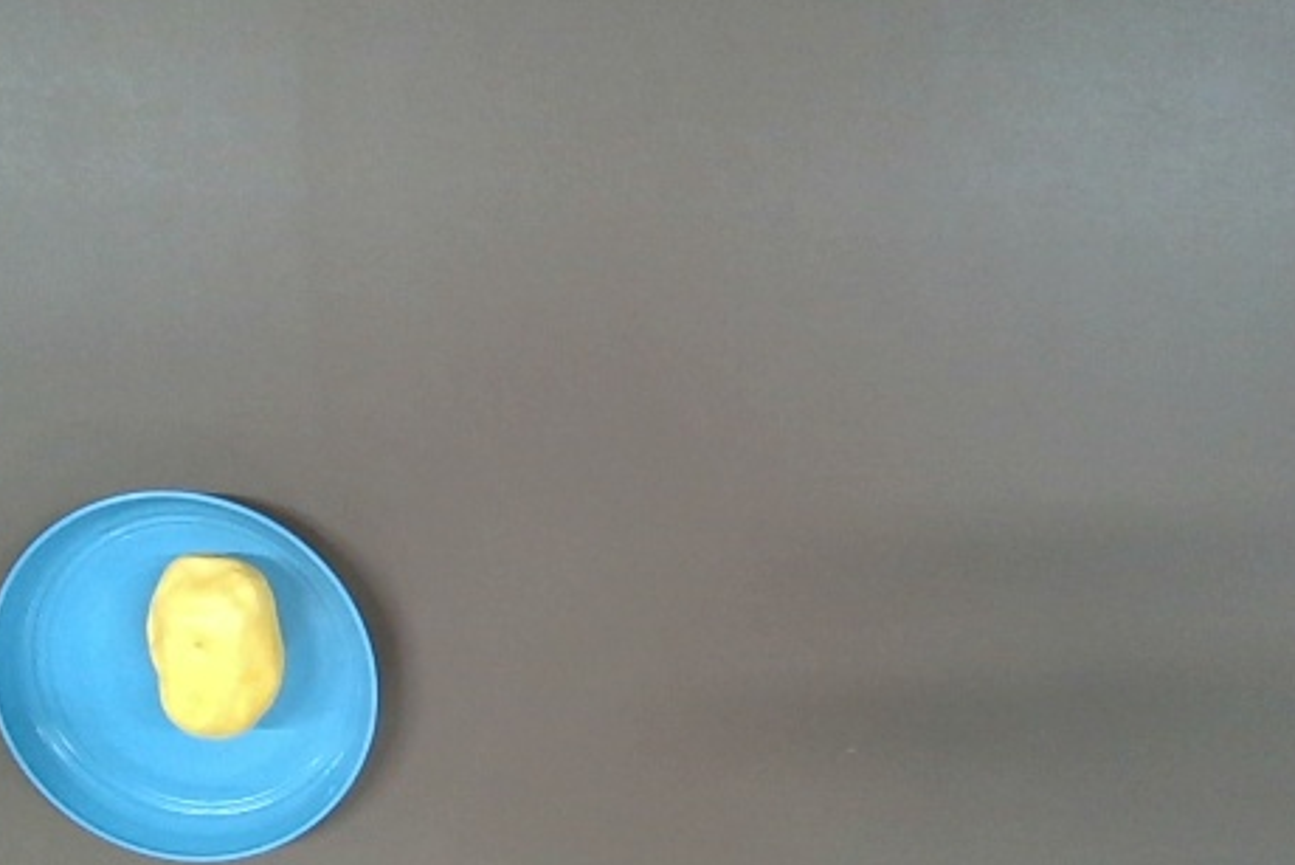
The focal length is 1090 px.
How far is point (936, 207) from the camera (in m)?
0.51
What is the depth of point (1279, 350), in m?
0.52
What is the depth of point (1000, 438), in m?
0.53
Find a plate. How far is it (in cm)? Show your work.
Pixel: (71, 677)
Opposite edges: (181, 494), (181, 857)
Size in the image = 857 - 494 = 363 px
Physical size: about 19.4 cm
Distance from the camera = focal length * physical size / size in the image = 1090 * 19.4 / 363 = 58.3 cm
